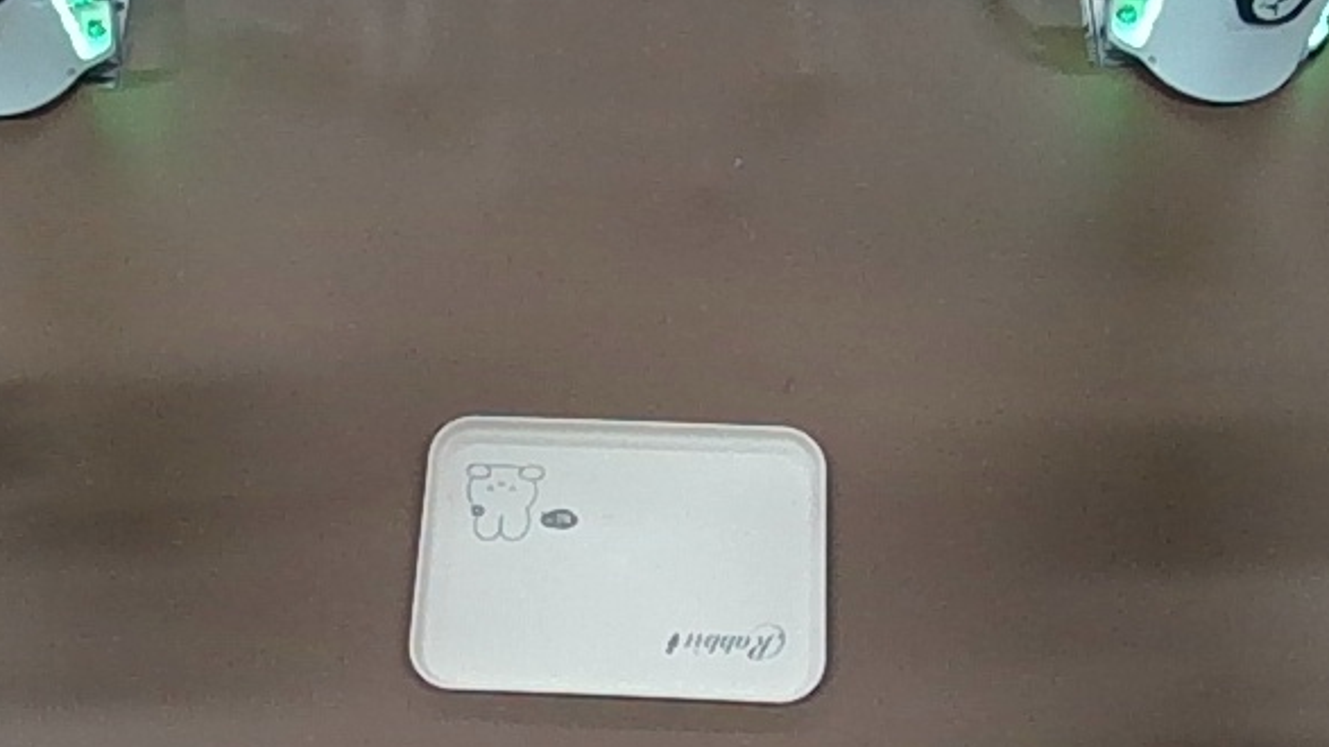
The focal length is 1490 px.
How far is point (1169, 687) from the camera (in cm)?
108.8
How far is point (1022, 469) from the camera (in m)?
1.153
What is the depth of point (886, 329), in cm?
119.3
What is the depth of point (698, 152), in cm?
124.8
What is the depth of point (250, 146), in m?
1.270
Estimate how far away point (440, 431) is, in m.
1.167
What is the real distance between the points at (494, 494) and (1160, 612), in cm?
50.6
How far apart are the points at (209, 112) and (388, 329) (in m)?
0.271
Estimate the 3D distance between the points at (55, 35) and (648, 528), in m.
0.651
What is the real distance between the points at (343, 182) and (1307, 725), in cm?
86.8
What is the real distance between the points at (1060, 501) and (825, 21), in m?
0.479
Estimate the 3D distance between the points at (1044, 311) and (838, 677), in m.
0.354
